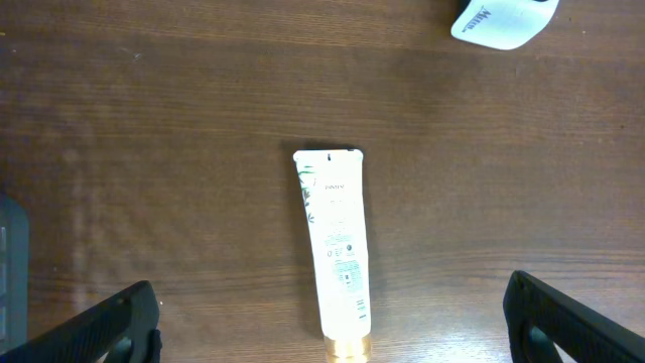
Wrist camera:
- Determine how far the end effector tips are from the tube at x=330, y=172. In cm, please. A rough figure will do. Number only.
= 25
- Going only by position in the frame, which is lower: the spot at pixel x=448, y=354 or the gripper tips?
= the spot at pixel x=448, y=354
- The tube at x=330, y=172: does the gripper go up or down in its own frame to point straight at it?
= down
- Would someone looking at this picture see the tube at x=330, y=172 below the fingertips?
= no
